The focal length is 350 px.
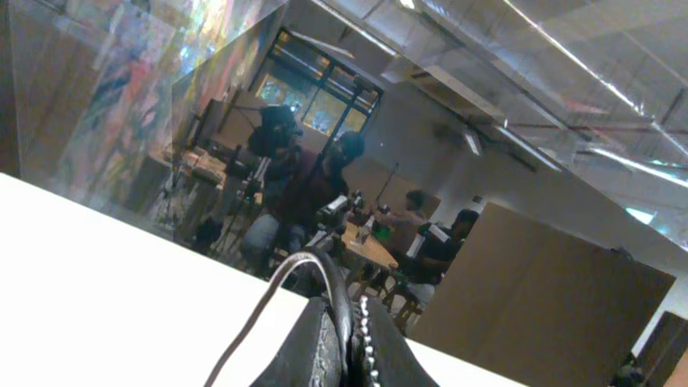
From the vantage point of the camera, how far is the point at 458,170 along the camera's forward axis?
88.7 cm

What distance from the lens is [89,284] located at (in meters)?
0.450

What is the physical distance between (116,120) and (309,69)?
1.280ft

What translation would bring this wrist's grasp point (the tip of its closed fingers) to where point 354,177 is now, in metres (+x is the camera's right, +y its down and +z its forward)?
(0.017, -0.070, 0.706)

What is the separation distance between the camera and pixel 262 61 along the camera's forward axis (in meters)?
0.719

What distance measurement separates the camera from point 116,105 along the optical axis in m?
0.658

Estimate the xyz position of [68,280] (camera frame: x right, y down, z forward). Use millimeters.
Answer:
(-354, 109, 438)

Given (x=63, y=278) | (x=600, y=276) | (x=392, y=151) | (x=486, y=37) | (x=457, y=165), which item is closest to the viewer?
(x=63, y=278)

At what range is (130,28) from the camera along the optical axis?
25.73 inches

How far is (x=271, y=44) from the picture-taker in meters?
0.721

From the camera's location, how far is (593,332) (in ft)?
3.198

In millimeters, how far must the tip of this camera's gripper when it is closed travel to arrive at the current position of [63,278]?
500

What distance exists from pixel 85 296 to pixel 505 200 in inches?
35.74

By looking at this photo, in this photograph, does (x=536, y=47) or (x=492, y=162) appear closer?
(x=492, y=162)

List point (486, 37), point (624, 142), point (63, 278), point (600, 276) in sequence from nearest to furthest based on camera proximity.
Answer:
point (63, 278)
point (600, 276)
point (486, 37)
point (624, 142)

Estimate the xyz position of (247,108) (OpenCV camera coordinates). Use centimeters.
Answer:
(-20.4, -17.7, 71.8)

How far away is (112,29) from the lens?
0.646 meters

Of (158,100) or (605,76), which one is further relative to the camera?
(605,76)

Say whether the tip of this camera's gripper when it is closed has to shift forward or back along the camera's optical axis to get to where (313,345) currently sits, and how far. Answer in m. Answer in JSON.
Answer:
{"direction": "back", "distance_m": 0.027}

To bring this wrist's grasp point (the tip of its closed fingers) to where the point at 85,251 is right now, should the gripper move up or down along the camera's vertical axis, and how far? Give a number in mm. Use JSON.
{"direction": "down", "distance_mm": 47}

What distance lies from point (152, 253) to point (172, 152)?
8.56 inches

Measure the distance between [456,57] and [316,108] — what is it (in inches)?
48.24

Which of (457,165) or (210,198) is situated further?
(457,165)

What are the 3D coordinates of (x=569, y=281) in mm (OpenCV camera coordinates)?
(627, 246, 978)

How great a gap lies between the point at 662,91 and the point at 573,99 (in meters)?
0.400

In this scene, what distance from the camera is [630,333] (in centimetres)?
97.0

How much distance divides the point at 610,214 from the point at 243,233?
0.997 meters
